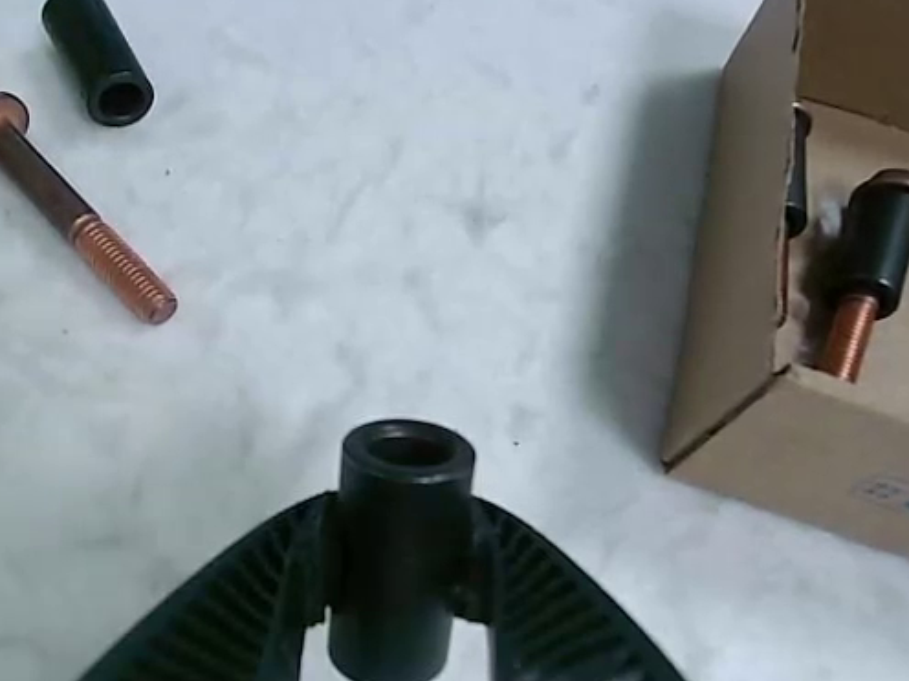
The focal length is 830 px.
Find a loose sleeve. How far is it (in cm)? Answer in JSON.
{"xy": [96, 54], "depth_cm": 21.0}
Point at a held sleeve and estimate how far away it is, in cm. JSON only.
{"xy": [400, 553], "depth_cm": 12.0}
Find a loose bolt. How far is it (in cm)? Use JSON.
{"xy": [59, 202], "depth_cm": 19.7}
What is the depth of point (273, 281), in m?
0.208
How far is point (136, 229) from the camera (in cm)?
21.1
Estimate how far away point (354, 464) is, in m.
0.120
